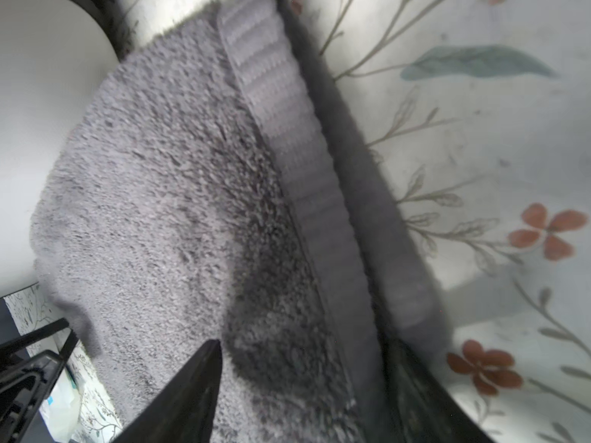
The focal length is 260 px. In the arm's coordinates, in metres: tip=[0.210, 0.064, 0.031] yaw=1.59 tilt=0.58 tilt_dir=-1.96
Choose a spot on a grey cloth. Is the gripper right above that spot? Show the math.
Grey cloth: pixel (193, 237)
Spot straight below the gripper: (301, 355)
Error right in the picture ≈ -0.038 m
Error up in the picture ≈ 0.040 m
Picture right, in the arm's axes = (cos(yaw), sin(yaw)) = (cos(1.59), sin(1.59)) = (-0.019, 1.000)
Picture up, in the arm's axes = (-sin(yaw), cos(yaw)) = (-1.000, -0.019)
Move = error right * picture right + error up * picture up = -0.038 * (-0.019, 1.000) + 0.040 * (-1.000, -0.019) = (-0.039, -0.039) m
Goal = tip + move = (0.210, 0.064) + (-0.039, -0.039) = (0.171, 0.025) m
Length of the move = sqrt((-0.039)^2 + (-0.039)^2) = 0.055 m
Lined up (within 0.02 m)? 0.055 >= 0.02, so no
